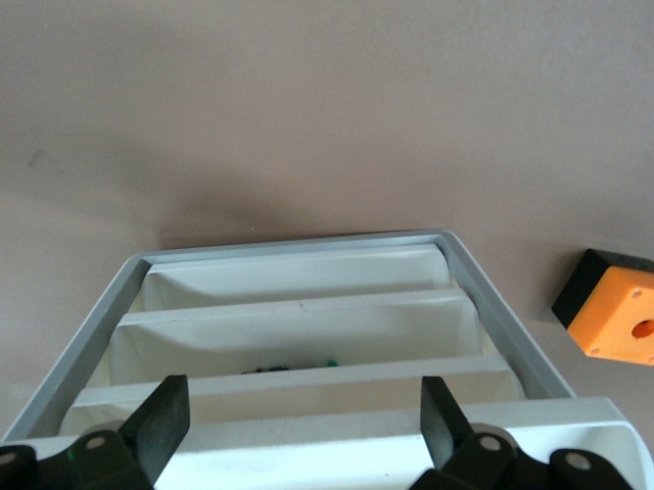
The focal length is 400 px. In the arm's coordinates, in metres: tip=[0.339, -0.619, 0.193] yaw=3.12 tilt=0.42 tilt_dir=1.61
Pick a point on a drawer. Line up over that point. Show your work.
Drawer: pixel (307, 444)
Where the gripper would land: (310, 207)
Offset right in the picture ≈ 0.001 m
Offset up in the picture ≈ -0.008 m
Picture right, in the arm's axes = (cos(yaw), sin(yaw)) = (cos(3.12), sin(3.12)) = (-1.000, 0.022)
Picture up, in the arm's axes = (-sin(yaw), cos(yaw)) = (-0.022, -1.000)
Move = offset right × picture right + offset up × picture up = 0.001 × (-1.000, 0.022) + (-0.008) × (-0.022, -1.000) = (-0.001, 0.008) m
Goal = tip + move = (0.339, -0.619) + (-0.001, 0.008) = (0.338, -0.611) m
Length of the move = √((-0.001)² + 0.008²) = 0.008 m
Already lined up (within 0.02 m)? 0.008 < 0.02, so yes
